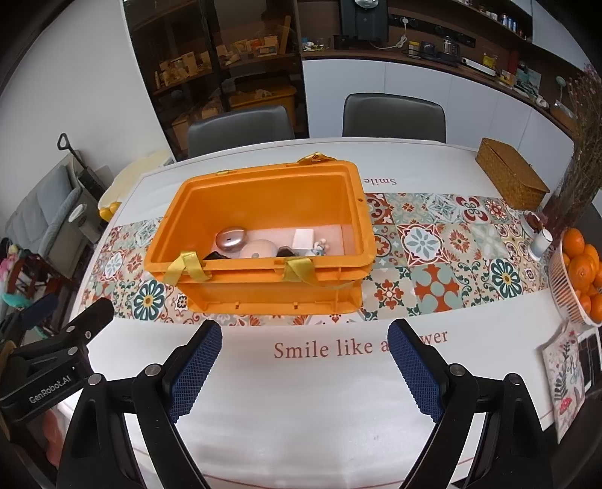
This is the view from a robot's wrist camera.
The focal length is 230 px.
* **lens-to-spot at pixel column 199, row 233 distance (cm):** 39
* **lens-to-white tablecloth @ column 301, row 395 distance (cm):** 29
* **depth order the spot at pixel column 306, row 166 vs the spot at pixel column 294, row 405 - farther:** spot at pixel column 306, row 166
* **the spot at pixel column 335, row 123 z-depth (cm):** 102
